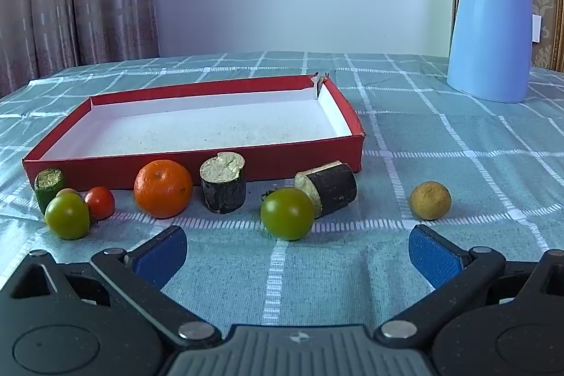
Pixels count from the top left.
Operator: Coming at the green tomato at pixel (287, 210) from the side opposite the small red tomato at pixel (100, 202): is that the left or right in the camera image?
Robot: right
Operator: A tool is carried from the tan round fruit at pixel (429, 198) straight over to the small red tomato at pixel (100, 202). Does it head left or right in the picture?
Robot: left
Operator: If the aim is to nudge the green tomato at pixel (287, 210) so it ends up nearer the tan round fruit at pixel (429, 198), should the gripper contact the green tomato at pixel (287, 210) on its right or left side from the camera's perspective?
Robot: left
